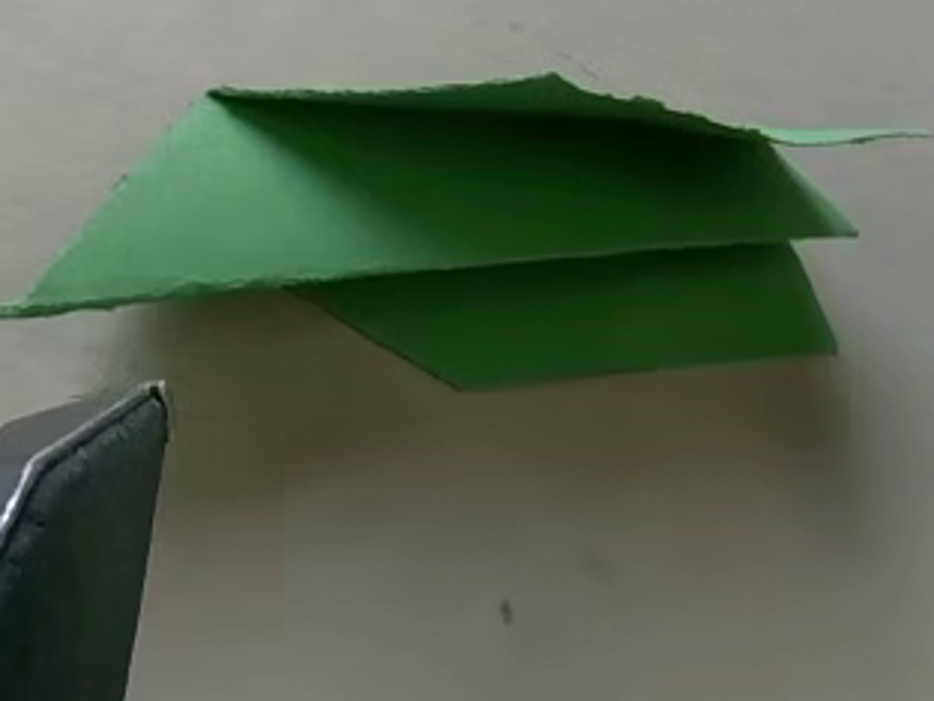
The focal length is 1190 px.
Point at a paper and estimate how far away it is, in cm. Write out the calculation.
Pixel: (513, 232)
Opposite edges: (431, 373), (476, 86)
Size in the image = sqrt((476 - 431)**2 + (373 - 86)**2) = 291 px
Real size ~ 4.8 cm
Distance from the camera = focal length * real size / size in the image = 1190 * 4.8 / 291 = 19.6 cm
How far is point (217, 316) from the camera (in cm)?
17.7
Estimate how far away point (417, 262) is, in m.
0.179
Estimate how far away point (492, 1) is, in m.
0.247
